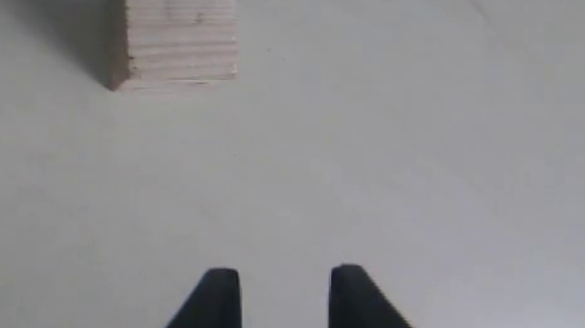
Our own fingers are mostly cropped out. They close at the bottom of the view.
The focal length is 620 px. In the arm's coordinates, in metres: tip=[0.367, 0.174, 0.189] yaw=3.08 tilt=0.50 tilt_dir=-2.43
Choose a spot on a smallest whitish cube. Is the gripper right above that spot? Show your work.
Smallest whitish cube: pixel (174, 18)
Spot straight below the gripper: (119, 197)
Gap right in the image: about 0.017 m
Gap up in the image: about 0.085 m
Image right, in the arm's axes = (cos(yaw), sin(yaw)) = (cos(3.08), sin(3.08)) = (-0.998, 0.062)
Image up, in the arm's axes = (-sin(yaw), cos(yaw)) = (-0.062, -0.998)
Move = gap right * image right + gap up * image up = 0.017 * (-0.998, 0.062) + 0.085 * (-0.062, -0.998) = (-0.022, -0.084) m
Goal = tip + move = (0.367, 0.174) + (-0.022, -0.084) = (0.345, 0.090) m
Distance to move = sqrt((-0.022)^2 + (-0.084)^2) = 0.087 m
Lined up (within 0.02 m)? 0.087 >= 0.02, so no
